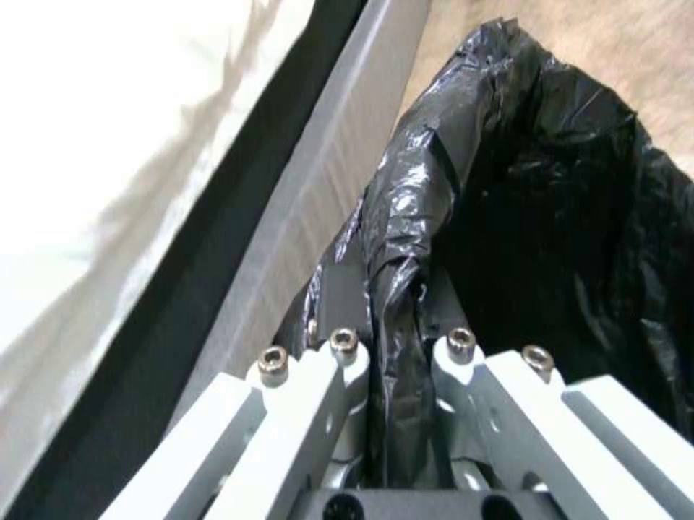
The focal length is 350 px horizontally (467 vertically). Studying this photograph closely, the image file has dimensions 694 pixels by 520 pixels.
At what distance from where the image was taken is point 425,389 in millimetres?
92

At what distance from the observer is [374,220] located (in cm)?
11.5

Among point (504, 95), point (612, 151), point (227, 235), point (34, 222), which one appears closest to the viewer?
point (504, 95)

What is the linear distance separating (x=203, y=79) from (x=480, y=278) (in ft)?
0.870

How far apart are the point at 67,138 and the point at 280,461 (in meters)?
0.245

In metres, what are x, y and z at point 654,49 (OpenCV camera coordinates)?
(0.570, -0.289, 0.640)

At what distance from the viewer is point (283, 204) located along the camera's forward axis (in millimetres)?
465

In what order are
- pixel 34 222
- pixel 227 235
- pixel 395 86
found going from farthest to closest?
pixel 395 86
pixel 227 235
pixel 34 222

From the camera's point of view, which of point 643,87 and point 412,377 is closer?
point 412,377

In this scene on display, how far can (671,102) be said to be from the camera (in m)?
0.564

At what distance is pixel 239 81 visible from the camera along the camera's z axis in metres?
0.364

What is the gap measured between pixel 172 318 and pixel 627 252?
34.4 cm

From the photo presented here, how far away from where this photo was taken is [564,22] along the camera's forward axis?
781 mm

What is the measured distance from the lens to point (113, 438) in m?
0.282

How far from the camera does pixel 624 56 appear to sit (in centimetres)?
65.7

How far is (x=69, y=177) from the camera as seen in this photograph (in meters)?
0.223

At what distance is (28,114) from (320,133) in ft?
1.208

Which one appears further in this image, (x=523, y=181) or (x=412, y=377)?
(x=523, y=181)

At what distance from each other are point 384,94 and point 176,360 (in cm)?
56.6

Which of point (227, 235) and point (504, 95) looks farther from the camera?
point (227, 235)

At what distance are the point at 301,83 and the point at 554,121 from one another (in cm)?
43.4

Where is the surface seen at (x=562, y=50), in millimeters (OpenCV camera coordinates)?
(457, -329, 731)

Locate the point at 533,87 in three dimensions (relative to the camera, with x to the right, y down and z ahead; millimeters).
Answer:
(77, -53, 143)
